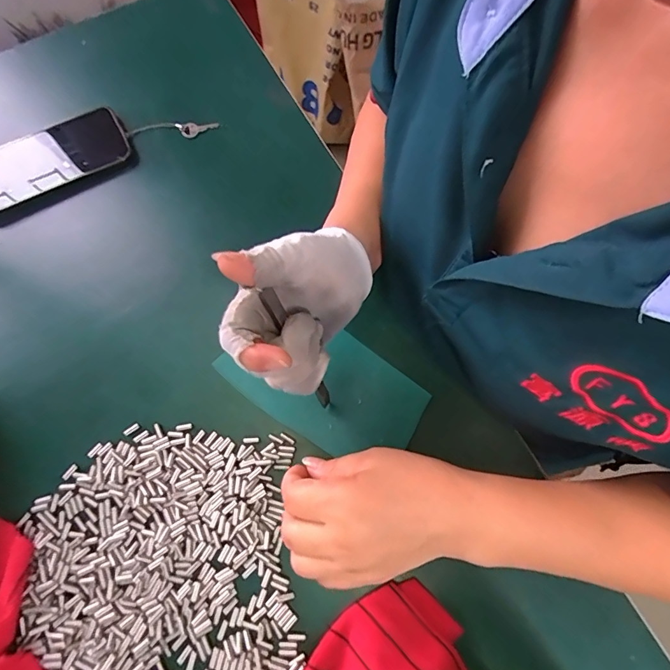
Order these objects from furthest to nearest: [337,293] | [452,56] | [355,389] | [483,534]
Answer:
[355,389], [337,293], [483,534], [452,56]

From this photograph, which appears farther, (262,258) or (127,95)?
(127,95)

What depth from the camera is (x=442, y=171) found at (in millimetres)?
241

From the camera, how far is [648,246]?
0.16 meters

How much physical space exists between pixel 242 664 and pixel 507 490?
0.23 m

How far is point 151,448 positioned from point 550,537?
30.4 centimetres

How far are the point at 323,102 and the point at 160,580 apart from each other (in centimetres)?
114.8

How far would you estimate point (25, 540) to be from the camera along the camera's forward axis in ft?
1.07

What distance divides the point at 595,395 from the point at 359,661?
0.24m

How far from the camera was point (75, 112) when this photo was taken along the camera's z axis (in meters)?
0.45

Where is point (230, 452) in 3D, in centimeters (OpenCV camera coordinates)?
(-8.8, 9.9, 35.1)

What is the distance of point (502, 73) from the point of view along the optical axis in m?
0.18

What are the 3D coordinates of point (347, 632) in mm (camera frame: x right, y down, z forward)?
(9, 218, 305)

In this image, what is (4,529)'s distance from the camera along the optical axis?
331mm

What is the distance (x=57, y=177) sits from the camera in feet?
1.59

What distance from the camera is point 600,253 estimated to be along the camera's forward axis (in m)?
0.17

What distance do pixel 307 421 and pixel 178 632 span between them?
0.594 feet

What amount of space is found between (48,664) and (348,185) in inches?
16.90

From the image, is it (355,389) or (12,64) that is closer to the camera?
(355,389)

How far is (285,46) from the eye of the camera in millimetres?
1122

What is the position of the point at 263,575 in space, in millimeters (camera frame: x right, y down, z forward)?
(-56, 186, 322)

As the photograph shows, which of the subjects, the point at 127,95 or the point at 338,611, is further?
the point at 127,95

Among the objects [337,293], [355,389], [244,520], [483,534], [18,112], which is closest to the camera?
[483,534]
